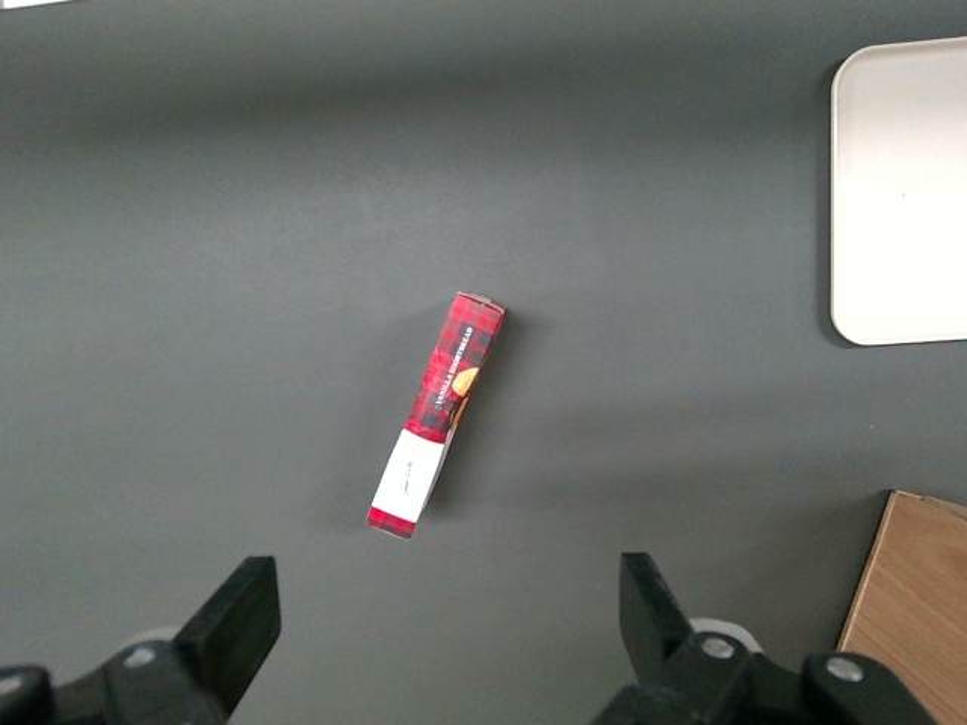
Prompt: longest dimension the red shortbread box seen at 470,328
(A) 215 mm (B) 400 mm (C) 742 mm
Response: (A)

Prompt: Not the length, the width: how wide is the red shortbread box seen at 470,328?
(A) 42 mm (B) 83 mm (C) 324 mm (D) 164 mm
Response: (A)

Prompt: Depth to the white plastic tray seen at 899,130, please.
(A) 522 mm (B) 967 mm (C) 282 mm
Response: (A)

